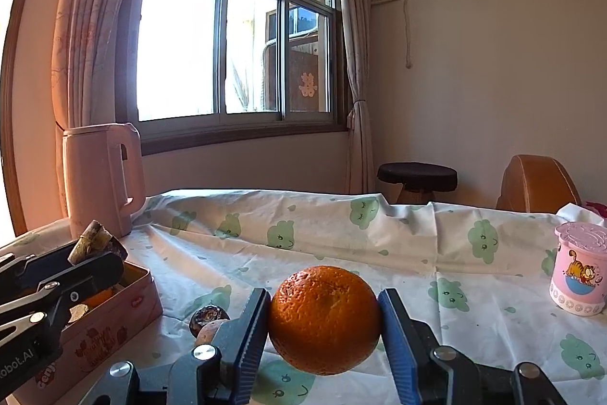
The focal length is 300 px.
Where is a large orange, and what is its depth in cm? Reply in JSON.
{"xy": [325, 322], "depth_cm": 9.8}
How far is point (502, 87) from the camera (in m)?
1.832
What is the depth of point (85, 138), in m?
0.375
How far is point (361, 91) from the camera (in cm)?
221.9
